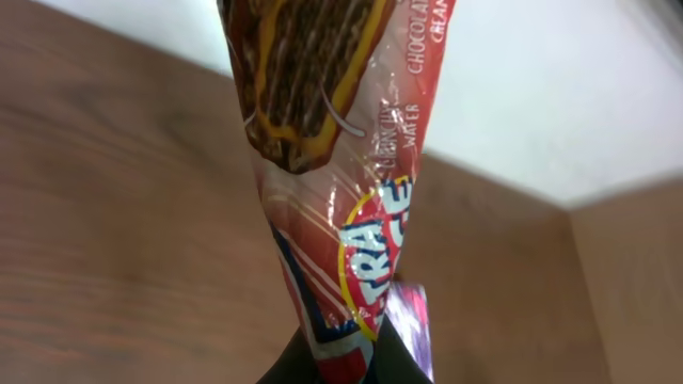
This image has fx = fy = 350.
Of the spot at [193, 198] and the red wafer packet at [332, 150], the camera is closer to the red wafer packet at [332, 150].
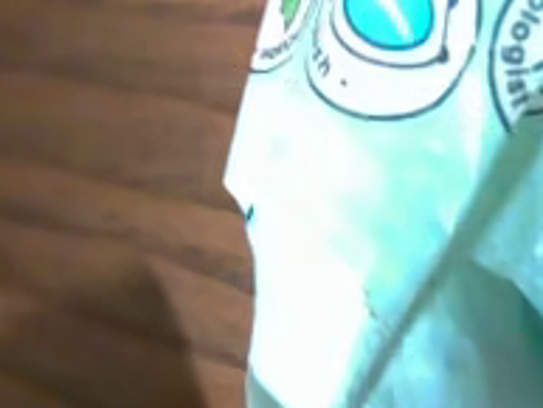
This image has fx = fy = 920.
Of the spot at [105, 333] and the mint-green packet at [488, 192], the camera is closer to the mint-green packet at [488, 192].
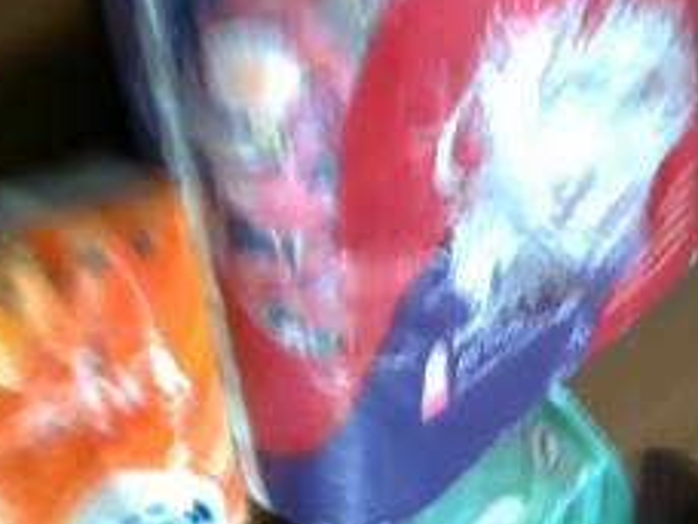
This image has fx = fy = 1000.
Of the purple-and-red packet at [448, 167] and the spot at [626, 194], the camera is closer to the purple-and-red packet at [448, 167].
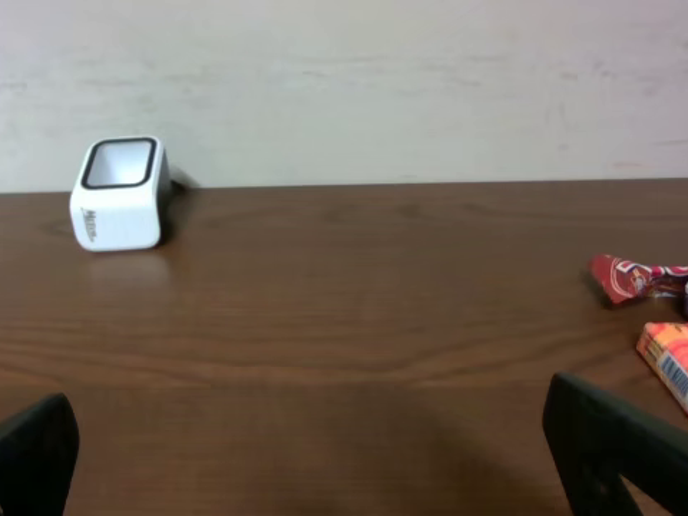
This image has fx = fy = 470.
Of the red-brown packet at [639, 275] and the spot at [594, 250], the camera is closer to the red-brown packet at [639, 275].
